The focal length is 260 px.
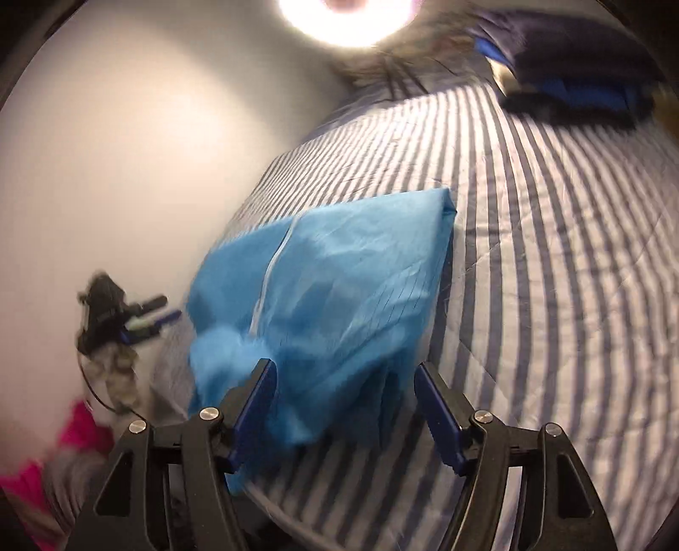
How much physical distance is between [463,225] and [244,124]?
2.079ft

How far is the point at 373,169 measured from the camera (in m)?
0.392

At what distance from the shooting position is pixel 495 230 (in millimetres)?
225

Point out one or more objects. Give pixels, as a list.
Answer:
- pink sleeve (85,428)

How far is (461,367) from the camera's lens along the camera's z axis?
192 mm

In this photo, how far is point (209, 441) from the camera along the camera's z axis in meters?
0.061

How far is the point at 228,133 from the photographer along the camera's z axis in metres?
0.539

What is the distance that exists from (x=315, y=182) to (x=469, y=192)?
31.2 centimetres

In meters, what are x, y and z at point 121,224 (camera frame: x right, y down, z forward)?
(-0.449, -0.135, 0.381)

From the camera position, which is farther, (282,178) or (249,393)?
(282,178)

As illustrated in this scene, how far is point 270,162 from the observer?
65.9cm

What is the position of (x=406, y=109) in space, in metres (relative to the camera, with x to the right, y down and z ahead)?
(0.148, -0.392, 0.446)

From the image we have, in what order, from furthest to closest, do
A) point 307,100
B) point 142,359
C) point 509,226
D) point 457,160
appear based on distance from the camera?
1. point 307,100
2. point 142,359
3. point 457,160
4. point 509,226

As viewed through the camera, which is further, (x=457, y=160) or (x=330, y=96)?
(x=330, y=96)

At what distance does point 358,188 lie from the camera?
0.386 m

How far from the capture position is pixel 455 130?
330 millimetres

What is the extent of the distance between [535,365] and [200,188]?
67.3cm

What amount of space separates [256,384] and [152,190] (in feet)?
1.824
